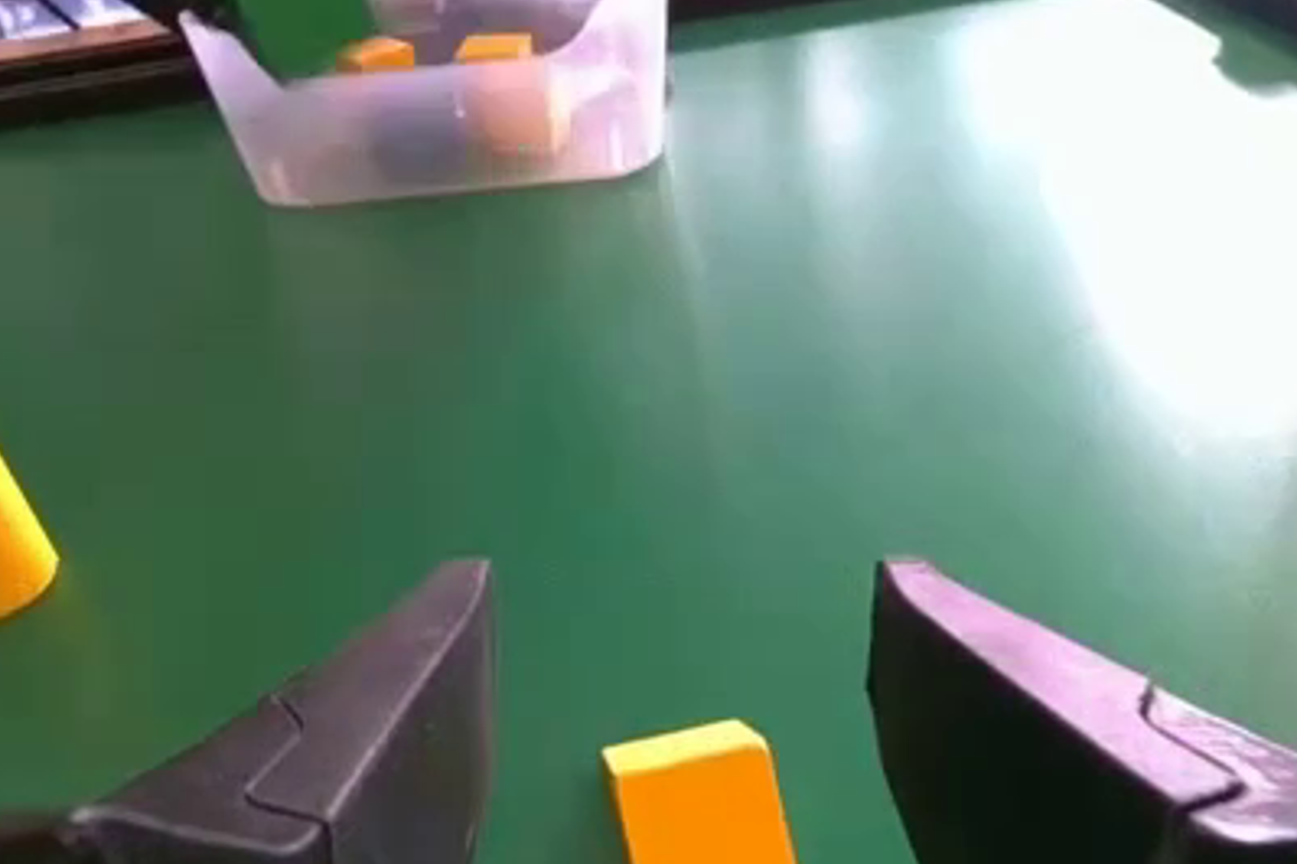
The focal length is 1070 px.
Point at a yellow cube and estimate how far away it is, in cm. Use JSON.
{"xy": [695, 790], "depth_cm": 20.3}
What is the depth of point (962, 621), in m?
0.088
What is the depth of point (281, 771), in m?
0.064
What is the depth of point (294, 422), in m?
0.336
